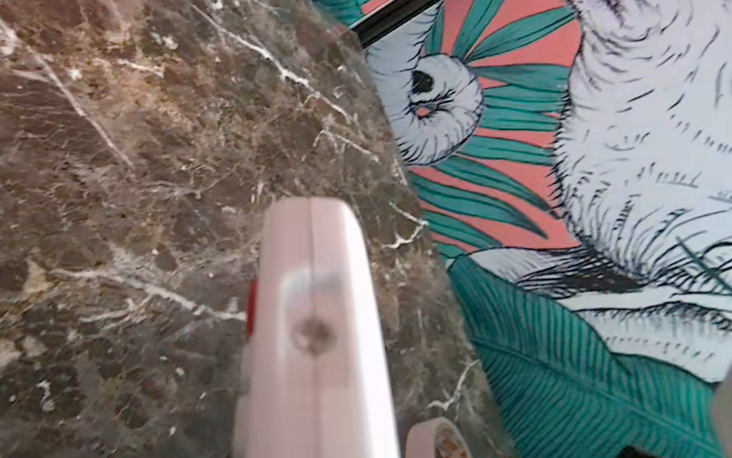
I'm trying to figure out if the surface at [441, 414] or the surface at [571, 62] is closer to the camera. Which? The surface at [441, 414]
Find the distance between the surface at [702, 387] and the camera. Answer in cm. ~72.7 cm
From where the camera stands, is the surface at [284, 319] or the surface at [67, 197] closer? The surface at [284, 319]
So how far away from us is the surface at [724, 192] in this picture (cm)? ~71.7 cm
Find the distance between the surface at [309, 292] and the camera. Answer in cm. ~7.1 cm
